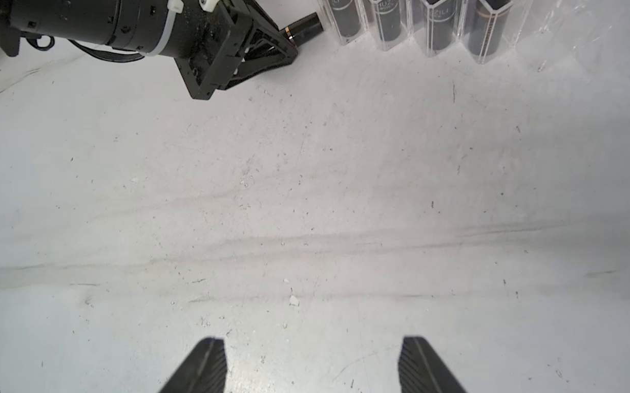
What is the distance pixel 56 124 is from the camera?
15.94 inches

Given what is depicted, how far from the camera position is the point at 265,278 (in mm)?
294

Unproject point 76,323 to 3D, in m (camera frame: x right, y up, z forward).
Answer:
(-0.232, -0.113, 0.343)

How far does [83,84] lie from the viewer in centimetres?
40.4

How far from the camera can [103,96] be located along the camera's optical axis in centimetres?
39.0

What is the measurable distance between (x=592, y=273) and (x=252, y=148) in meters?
0.269

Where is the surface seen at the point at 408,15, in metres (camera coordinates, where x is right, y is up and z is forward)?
(0.074, 0.135, 0.262)

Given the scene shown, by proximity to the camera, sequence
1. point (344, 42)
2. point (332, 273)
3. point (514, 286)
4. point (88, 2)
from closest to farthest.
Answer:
point (88, 2)
point (514, 286)
point (332, 273)
point (344, 42)

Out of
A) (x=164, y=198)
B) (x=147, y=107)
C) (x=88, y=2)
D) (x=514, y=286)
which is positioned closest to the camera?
(x=88, y=2)

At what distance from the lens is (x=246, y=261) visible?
30.1 centimetres

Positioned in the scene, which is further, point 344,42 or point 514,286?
point 344,42

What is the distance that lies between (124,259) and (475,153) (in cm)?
33.0

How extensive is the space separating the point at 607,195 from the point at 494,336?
11.6cm

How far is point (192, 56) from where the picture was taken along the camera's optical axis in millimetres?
240

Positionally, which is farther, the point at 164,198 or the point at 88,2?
the point at 164,198

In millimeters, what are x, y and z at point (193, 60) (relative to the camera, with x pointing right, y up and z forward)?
(-89, 93, 241)

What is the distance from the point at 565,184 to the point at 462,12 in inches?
5.29

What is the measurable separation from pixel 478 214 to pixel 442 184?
0.031 meters

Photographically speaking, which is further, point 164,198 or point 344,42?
point 164,198

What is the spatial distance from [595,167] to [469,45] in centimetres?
11.9

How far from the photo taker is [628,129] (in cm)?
23.5

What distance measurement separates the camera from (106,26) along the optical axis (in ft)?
0.602

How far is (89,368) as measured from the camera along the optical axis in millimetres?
330
